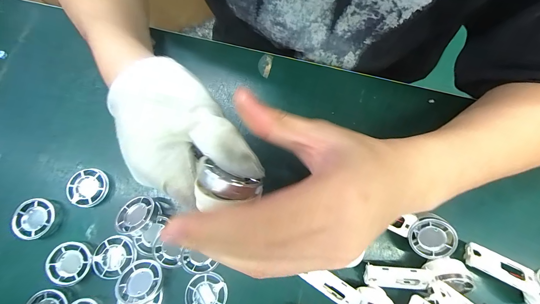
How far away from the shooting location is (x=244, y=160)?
0.468ft

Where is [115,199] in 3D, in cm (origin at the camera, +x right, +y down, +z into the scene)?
(-16.3, 5.0, 25.9)

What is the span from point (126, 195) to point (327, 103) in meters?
0.245

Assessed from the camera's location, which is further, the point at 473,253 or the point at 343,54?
the point at 343,54

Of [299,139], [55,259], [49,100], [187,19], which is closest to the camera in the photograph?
[299,139]

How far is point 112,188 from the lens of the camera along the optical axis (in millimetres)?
261

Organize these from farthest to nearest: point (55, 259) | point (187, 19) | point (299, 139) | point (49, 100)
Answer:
1. point (187, 19)
2. point (49, 100)
3. point (55, 259)
4. point (299, 139)

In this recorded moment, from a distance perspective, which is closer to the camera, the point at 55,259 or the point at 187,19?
the point at 55,259

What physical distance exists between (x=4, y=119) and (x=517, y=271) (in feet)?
1.855

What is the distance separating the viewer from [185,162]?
149mm

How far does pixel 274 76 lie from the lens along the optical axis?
0.299 m

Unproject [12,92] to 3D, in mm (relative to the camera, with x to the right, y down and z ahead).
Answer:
(-300, -70, 285)

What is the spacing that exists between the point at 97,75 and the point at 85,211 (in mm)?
159

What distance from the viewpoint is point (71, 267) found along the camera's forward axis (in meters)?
0.233

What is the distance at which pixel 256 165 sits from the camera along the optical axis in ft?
0.474

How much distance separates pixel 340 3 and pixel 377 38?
0.060 m

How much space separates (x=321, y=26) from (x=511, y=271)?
31.5 cm

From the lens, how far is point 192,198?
0.486 feet

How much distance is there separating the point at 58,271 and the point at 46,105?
18.2cm

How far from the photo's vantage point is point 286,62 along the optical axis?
1.006 ft

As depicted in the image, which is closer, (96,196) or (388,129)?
(96,196)

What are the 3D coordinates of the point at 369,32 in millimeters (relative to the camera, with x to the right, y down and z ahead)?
(114, -138, 282)

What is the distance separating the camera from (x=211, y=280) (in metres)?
0.235
